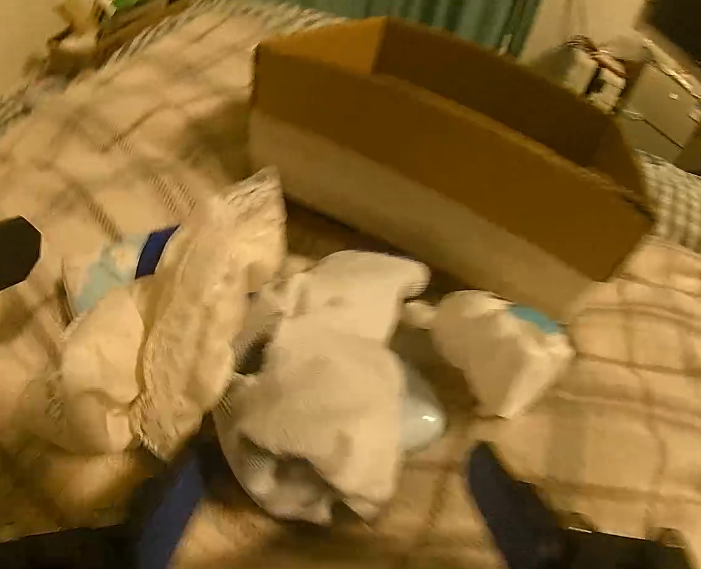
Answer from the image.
> From this vantage point, how far off is the white packet seen at <499, 339> (centimeters)? If something is missing from the image, reply "can't see it".
13.7 cm.
> Report the depth value at the crumpled white cloth seen at <328, 381>. I need it in centimeters. If something is missing from the image, reply "can't see it".
9.3 cm.
